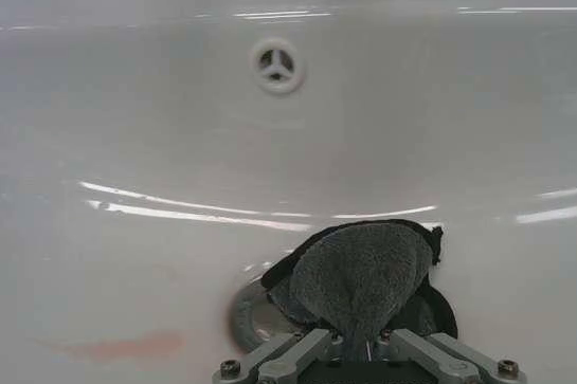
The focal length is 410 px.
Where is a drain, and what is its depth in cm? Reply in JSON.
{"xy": [276, 62], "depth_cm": 22.2}
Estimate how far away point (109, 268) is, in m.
0.267
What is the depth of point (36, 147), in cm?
26.4
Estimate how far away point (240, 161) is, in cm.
25.6
